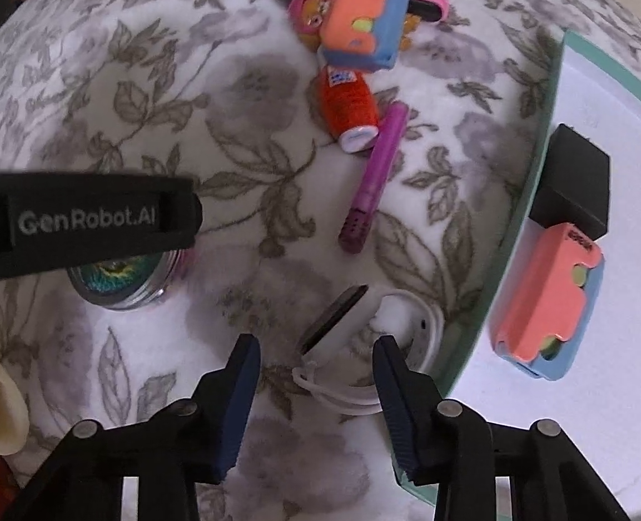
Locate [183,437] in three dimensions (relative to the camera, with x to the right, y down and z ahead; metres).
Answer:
(-0.033, 0.042, 0.069)

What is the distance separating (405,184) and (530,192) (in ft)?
0.205

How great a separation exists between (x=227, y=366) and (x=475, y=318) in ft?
0.334

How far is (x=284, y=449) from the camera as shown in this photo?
140 mm

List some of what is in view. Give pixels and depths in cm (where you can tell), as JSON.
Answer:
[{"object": "white watch", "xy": [363, 335]}, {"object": "green tray", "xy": [522, 209], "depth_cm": 13.4}]

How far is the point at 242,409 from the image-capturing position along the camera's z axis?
0.092 meters

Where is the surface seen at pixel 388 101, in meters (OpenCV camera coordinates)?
(0.039, -0.090, 0.178)

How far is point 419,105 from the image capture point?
17.5cm

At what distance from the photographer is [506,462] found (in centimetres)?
6.4

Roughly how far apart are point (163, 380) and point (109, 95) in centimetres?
20.9

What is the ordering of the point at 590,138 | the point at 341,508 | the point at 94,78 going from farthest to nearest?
the point at 94,78 > the point at 590,138 > the point at 341,508

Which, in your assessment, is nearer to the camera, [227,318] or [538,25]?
[227,318]

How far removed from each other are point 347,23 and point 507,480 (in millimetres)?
241

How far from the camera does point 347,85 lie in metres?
0.161

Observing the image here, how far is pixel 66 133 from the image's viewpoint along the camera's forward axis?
199mm

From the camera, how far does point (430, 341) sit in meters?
0.133

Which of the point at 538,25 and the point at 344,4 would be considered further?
the point at 538,25

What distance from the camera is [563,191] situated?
0.408ft
